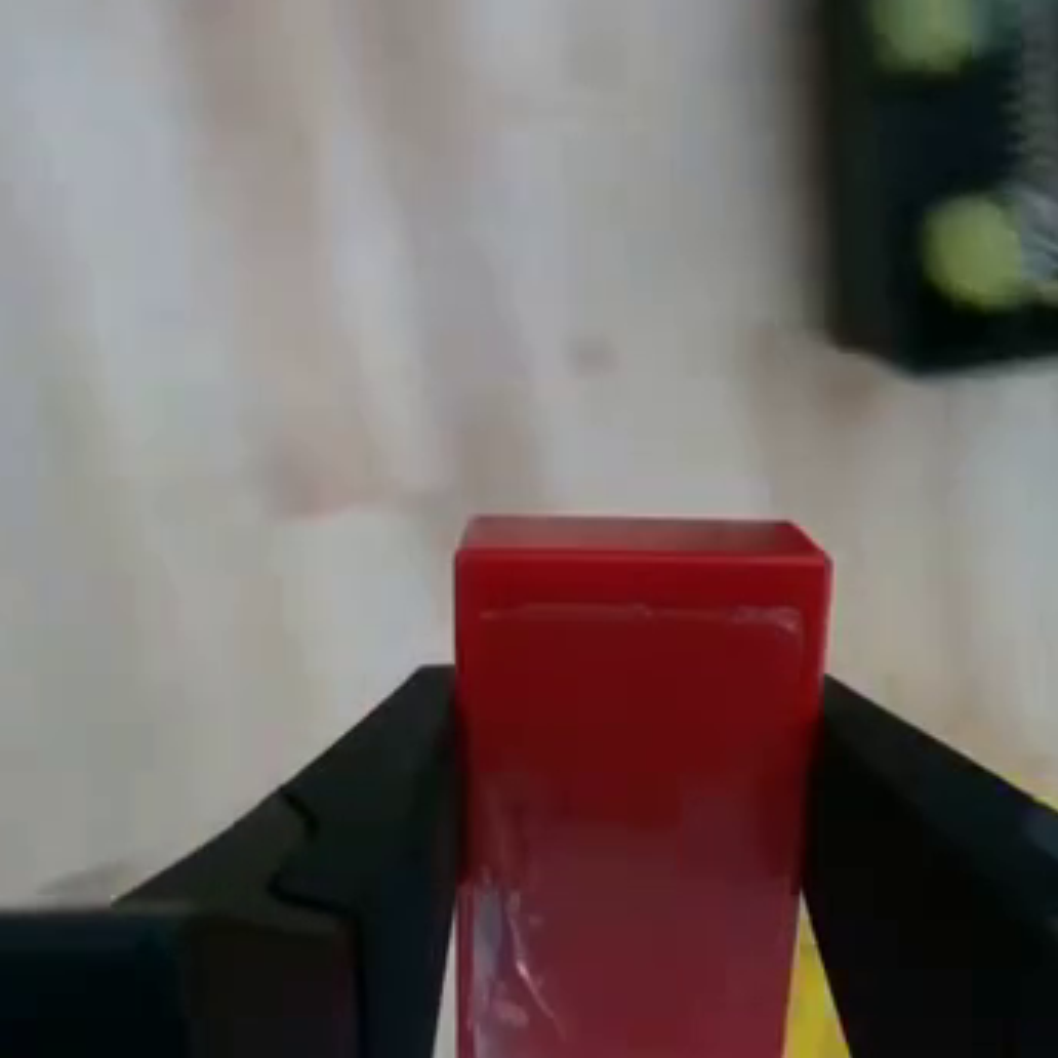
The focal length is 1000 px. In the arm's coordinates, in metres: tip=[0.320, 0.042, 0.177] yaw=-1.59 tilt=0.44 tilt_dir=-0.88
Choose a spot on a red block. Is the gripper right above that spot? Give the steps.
Red block: at (635, 619)
Going straight down, the gripper lands at: (627, 715)
Offset right in the picture ≈ -0.007 m
Offset up in the picture ≈ 0.014 m
Picture right, in the arm's axes = (cos(yaw), sin(yaw)) = (cos(-1.59), sin(-1.59)) = (-0.019, -1.000)
Picture up, in the arm's axes = (-sin(yaw), cos(yaw)) = (1.000, -0.019)
Move = offset right × picture right + offset up × picture up = -0.007 × (-0.019, -1.000) + 0.014 × (1.000, -0.019) = (0.014, 0.007) m
Goal = tip + move = (0.320, 0.042) + (0.014, 0.007) = (0.334, 0.049) m
Length of the move = √(0.014² + 0.007²) = 0.016 m
Lined up (within 0.02 m)? 0.016 < 0.02, so yes
